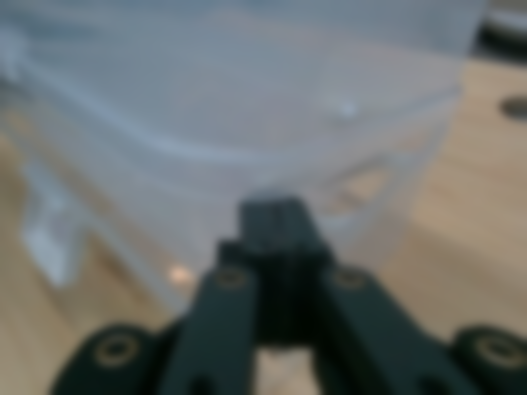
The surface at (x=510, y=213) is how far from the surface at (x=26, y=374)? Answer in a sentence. The straight-line distance between the surface at (x=26, y=374) and the surface at (x=510, y=213) is 36.2 centimetres.
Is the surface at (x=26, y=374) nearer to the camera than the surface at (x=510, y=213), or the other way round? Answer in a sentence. Between the surface at (x=510, y=213) and the surface at (x=26, y=374), the one that comes first in depth is the surface at (x=26, y=374).
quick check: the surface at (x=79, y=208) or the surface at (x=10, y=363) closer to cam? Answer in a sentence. When the surface at (x=79, y=208) and the surface at (x=10, y=363) are compared by distance to the camera, the closer is the surface at (x=79, y=208).
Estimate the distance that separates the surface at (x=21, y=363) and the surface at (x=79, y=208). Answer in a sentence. The Euclidean distance from the surface at (x=21, y=363) to the surface at (x=79, y=208) measures 12.4 centimetres.
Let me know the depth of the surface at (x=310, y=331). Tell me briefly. The depth of the surface at (x=310, y=331) is 8.6 centimetres.
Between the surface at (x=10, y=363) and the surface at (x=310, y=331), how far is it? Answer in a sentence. The distance from the surface at (x=310, y=331) to the surface at (x=10, y=363) is 24.4 centimetres.
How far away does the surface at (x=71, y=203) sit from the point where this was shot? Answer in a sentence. The surface at (x=71, y=203) has a depth from the camera of 19.4 centimetres.
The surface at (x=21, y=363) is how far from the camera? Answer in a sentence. The camera is separated from the surface at (x=21, y=363) by 22.7 centimetres.
